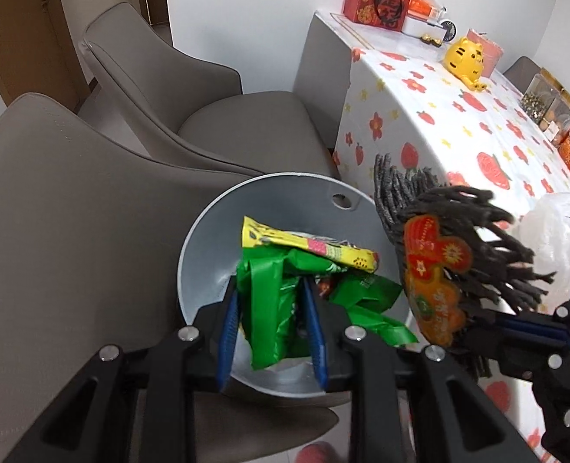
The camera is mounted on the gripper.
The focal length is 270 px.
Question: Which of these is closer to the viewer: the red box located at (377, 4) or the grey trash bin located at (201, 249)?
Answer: the grey trash bin

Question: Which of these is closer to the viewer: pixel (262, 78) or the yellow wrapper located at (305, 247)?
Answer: the yellow wrapper located at (305, 247)

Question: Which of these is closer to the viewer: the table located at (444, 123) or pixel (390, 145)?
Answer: the table located at (444, 123)

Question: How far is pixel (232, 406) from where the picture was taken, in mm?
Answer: 327 millimetres

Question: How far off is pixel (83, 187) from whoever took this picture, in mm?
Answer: 241 millimetres

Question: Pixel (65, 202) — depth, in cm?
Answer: 21.0 centimetres

